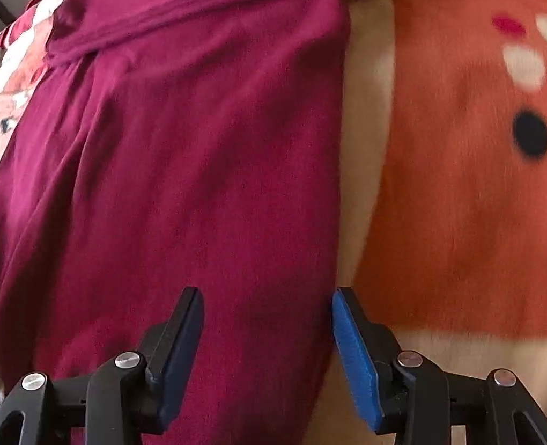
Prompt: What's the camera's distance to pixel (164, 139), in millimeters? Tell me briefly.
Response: Relative to the camera, pixel (164, 139) sits at a depth of 180mm.

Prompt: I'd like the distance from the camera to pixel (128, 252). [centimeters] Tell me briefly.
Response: The distance from the camera to pixel (128, 252) is 16.1cm.

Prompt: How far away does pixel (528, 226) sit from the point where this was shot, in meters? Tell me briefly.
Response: The camera is separated from pixel (528, 226) by 0.130m.

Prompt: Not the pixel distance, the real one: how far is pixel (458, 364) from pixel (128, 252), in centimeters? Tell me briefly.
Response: The distance from pixel (458, 364) to pixel (128, 252) is 16.7cm.

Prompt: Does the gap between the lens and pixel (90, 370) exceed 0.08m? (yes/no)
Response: yes

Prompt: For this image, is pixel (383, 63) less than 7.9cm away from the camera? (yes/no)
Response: no

